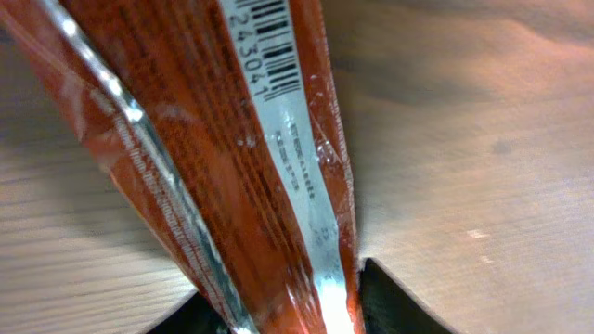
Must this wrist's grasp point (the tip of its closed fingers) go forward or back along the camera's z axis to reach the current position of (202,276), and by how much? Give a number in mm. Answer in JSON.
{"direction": "back", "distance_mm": 23}

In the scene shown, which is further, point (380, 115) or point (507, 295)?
point (507, 295)

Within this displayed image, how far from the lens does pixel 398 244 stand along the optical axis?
0.101m

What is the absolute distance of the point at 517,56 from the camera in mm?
74

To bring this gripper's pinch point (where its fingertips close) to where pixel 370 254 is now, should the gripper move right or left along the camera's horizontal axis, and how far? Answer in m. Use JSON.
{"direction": "right", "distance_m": 0.025}

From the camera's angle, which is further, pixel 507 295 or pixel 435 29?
pixel 507 295

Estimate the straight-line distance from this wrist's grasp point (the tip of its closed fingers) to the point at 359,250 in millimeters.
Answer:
22

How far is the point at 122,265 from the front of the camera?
0.083m

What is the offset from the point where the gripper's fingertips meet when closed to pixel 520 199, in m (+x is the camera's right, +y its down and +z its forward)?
(0.076, -0.023, 0.006)

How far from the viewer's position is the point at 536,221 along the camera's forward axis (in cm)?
11.0

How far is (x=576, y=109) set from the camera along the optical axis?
8.7 cm

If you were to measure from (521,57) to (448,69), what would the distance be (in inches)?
0.79

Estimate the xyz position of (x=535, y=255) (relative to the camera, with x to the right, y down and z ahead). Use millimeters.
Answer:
(96, 36, 121)

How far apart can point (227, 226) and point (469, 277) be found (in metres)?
0.103

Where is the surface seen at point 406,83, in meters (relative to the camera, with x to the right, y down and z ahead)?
(0.026, -0.020, 0.072)

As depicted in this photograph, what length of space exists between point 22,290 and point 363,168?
0.321 ft

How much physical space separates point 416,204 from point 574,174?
0.058m

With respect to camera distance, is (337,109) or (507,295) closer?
(337,109)

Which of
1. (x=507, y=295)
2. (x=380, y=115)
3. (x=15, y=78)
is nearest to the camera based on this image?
(x=15, y=78)

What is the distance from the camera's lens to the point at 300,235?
73 mm

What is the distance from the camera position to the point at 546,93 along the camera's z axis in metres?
0.082

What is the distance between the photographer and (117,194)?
0.072 meters

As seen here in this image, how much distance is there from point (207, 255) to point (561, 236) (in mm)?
134

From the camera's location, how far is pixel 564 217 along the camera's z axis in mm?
112

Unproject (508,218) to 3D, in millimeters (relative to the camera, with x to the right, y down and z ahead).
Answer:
(74, 18, 105)

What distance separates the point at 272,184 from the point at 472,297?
0.113 m

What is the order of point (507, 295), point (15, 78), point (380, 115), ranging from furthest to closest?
point (507, 295) > point (380, 115) > point (15, 78)
